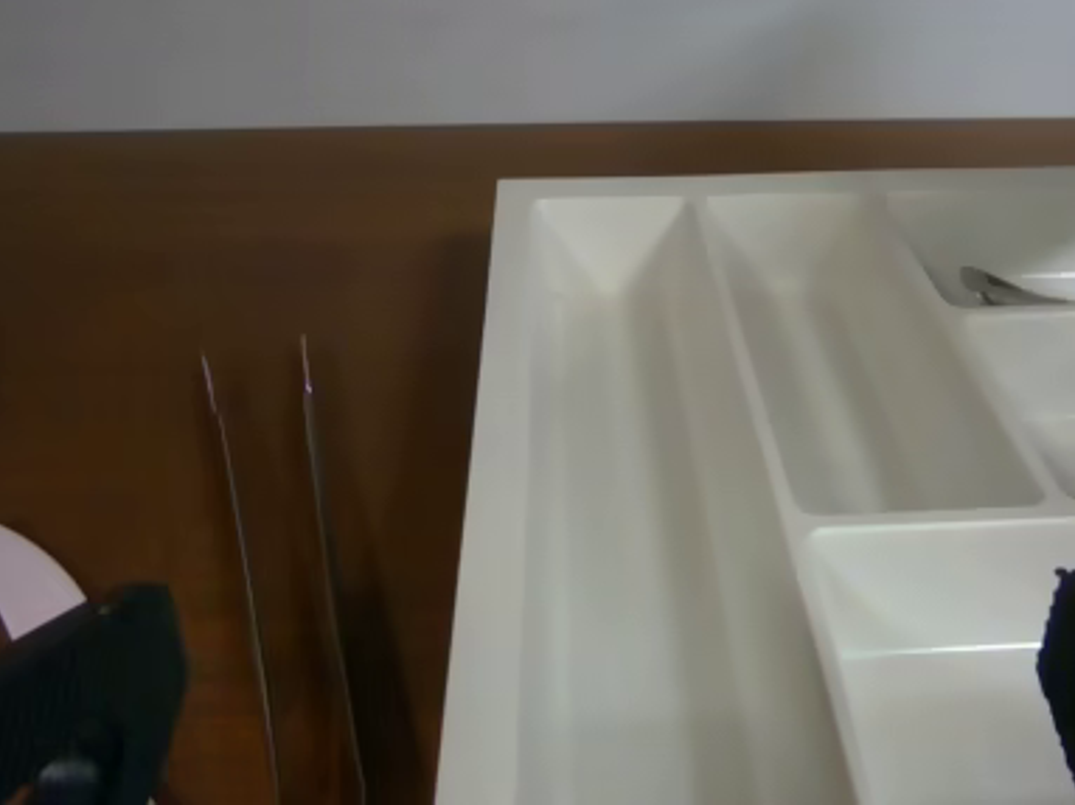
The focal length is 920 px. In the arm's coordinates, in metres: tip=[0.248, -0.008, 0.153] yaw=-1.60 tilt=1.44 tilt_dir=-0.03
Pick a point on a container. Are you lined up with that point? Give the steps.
Container: pixel (618, 441)
Going straight down, the gripper lands: below the image
Gap right in the image ~ 0.002 m
Gap up in the image ~ 0.206 m
Image right, in the arm's axes = (cos(yaw), sin(yaw)) = (cos(-1.60), sin(-1.60)) = (-0.029, -1.000)
Image up, in the arm's axes = (-sin(yaw), cos(yaw)) = (1.000, -0.029)
Move = gap right * image right + gap up * image up = 0.002 * (-0.029, -1.000) + 0.206 * (1.000, -0.029) = (0.206, -0.008) m
New position = tip + move = (0.248, -0.008) + (0.206, -0.008) = (0.454, -0.016) m
Length of the move = sqrt(0.206**2 + (-0.008)**2) = 0.206 m
Lined up (within 0.02 m)? 0.206 >= 0.02, so no
